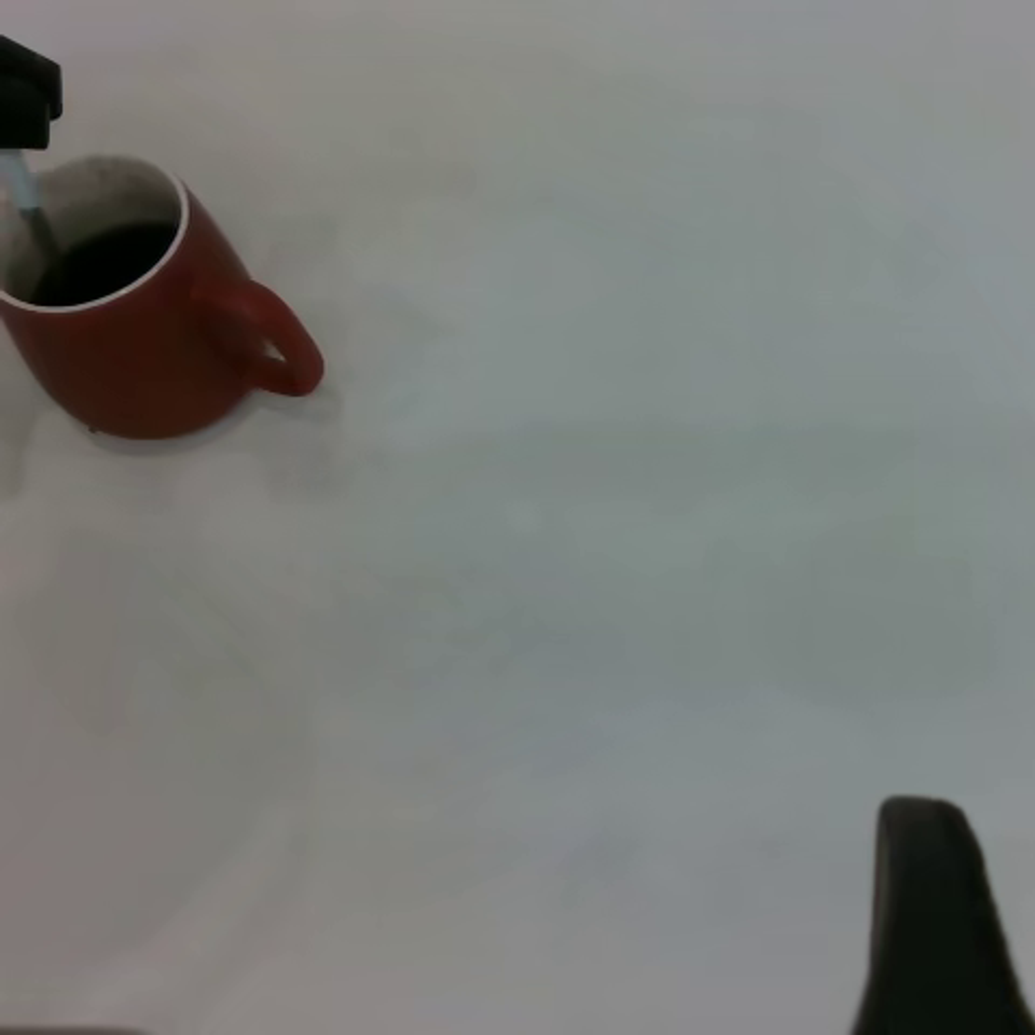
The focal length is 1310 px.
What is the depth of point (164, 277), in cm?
49.0
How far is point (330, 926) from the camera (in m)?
0.455
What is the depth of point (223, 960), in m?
0.449
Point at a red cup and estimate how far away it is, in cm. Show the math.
Pixel: (152, 361)
Endpoints: (48, 393), (225, 242)
Size in the image = √((225 - 48)² + (393 - 242)²) = 233 px
Physical size ≈ 9.3 cm
Depth = focal length · physical size / size in the image = 1310 · 9.3 / 233 = 52.3 cm
